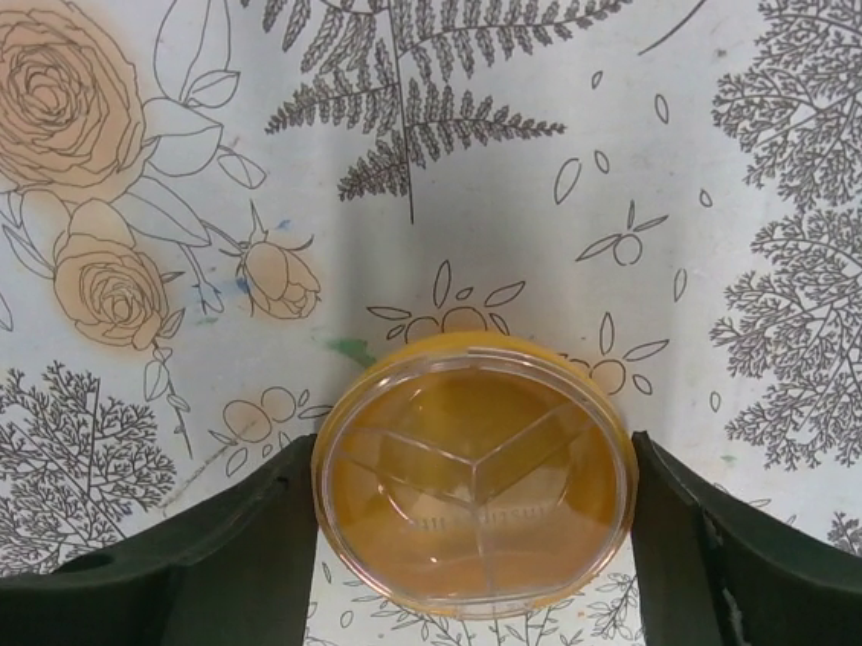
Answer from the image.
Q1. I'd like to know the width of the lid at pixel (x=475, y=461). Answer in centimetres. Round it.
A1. 7 cm.

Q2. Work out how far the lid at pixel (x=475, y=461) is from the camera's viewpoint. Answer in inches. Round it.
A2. 5 in.

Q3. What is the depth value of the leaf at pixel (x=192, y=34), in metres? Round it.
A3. 0.12 m.

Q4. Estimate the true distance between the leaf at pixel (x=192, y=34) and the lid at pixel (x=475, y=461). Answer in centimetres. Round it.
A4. 10 cm.

